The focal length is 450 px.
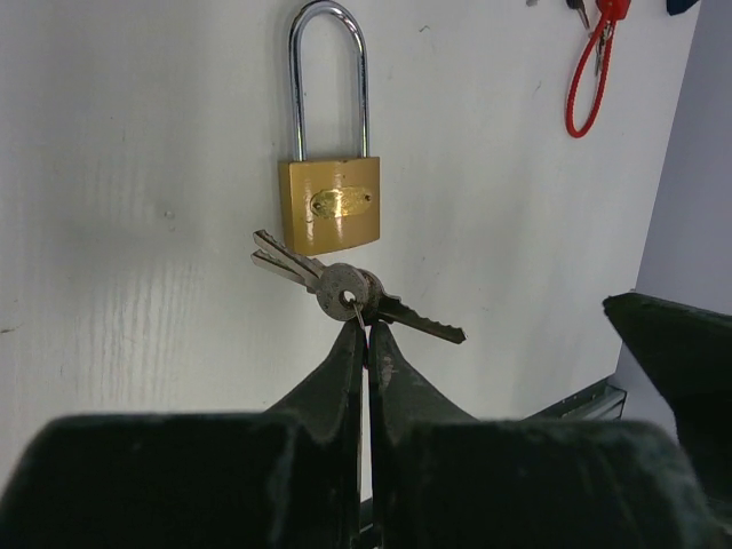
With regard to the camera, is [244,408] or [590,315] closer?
[244,408]

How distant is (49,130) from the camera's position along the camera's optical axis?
0.486 feet

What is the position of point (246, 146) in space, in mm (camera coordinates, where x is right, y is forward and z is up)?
(-56, 196, 56)

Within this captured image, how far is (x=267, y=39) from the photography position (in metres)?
0.192

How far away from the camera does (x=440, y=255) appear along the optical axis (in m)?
0.308

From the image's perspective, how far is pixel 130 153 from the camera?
16.6cm

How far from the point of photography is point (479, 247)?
1.111 ft

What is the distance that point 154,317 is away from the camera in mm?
185

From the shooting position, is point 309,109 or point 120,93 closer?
point 120,93

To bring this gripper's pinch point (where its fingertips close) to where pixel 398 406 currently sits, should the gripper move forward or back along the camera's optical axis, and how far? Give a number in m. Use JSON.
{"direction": "back", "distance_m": 0.068}

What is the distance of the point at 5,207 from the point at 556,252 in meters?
0.413

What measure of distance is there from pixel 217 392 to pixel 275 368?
32mm

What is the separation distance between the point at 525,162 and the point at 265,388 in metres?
0.263

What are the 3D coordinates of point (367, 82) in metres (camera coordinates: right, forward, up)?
(-0.003, 0.233, 0.100)

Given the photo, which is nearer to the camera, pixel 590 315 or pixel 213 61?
pixel 213 61

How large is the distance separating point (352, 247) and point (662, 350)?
0.474 ft

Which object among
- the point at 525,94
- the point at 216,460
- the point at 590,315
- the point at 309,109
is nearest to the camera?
the point at 216,460

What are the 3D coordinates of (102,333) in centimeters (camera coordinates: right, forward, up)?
(-10.6, 17.3, -2.3)

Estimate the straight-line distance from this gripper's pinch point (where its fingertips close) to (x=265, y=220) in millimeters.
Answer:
90

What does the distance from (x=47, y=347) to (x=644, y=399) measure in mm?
779

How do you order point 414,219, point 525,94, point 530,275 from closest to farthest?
point 414,219, point 525,94, point 530,275

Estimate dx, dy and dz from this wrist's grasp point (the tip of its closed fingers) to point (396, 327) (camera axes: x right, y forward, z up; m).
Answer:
(0.018, 0.143, -0.016)

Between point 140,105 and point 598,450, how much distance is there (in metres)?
0.184

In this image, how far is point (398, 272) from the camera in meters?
0.283

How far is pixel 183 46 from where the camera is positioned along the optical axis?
0.558 ft

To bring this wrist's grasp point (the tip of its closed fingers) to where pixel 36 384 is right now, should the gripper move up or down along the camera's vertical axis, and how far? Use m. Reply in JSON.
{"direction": "down", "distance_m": 0.021}

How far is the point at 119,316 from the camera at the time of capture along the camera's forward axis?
176 millimetres
